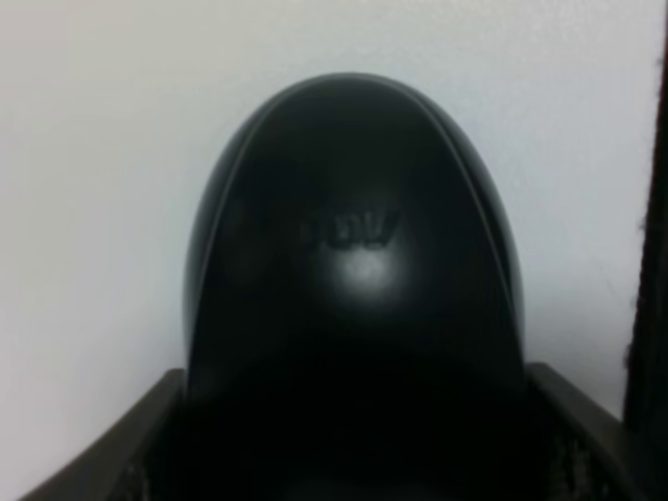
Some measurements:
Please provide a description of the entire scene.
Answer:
A glossy black, rounded object resembling a computer mouse occupies the centre of a close, somewhat blurred view, with a faint logo on its upper part. It is set against a plain, pale surface, and dark parts that appear to belong to a gripper are visible at the lower corners. A dark strip runs along the right-hand edge.
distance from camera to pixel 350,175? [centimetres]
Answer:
9.4
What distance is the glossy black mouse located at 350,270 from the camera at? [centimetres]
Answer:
9.3
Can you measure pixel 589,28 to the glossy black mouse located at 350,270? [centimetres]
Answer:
5.7
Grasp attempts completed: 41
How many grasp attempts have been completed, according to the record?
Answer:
41 grasp attempts
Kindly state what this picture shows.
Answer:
The picture shows a close view of a shiny black, rounded object resembling a computer mouse against a pale surface.
